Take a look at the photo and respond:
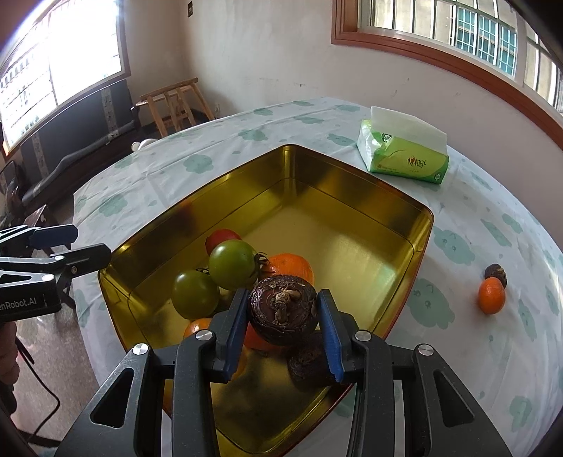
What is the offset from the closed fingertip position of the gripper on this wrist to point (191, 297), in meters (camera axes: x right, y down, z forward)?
(-0.062, 0.003, 0.003)

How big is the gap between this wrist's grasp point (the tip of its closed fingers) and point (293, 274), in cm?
1.8

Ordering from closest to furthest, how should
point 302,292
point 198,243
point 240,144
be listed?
1. point 302,292
2. point 198,243
3. point 240,144

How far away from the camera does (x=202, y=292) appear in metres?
0.135

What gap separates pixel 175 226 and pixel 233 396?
144mm

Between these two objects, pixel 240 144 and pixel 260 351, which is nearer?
pixel 260 351

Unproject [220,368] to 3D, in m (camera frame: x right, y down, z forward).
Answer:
(-0.021, 0.045, 0.063)

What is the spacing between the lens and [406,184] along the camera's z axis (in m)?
0.269

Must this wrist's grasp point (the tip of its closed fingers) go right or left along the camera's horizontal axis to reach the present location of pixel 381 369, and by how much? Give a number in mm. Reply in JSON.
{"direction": "right", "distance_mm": 32}

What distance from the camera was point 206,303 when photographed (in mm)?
135

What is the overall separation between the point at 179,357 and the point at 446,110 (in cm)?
85.4

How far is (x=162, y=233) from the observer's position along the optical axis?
163mm

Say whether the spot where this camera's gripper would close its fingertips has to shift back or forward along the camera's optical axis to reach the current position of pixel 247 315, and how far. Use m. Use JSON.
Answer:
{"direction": "back", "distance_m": 0.024}

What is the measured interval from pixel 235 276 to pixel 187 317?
4.8 cm

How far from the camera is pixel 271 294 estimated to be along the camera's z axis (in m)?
0.107

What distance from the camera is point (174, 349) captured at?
0.071 meters

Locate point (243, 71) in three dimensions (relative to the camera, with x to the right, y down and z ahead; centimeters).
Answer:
(-27.2, -117.7, 117.3)

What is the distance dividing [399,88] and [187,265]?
859 mm

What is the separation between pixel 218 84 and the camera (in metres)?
1.511

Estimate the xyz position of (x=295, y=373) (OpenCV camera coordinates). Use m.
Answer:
(0.007, 0.079, 0.110)

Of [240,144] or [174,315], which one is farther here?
[240,144]

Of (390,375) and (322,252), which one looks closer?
(390,375)

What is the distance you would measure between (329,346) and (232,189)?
17.1cm

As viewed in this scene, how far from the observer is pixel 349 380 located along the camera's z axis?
2.51 inches

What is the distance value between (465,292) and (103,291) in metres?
0.316

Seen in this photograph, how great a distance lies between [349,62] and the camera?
2.107ft

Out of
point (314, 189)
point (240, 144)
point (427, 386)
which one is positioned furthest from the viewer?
point (240, 144)
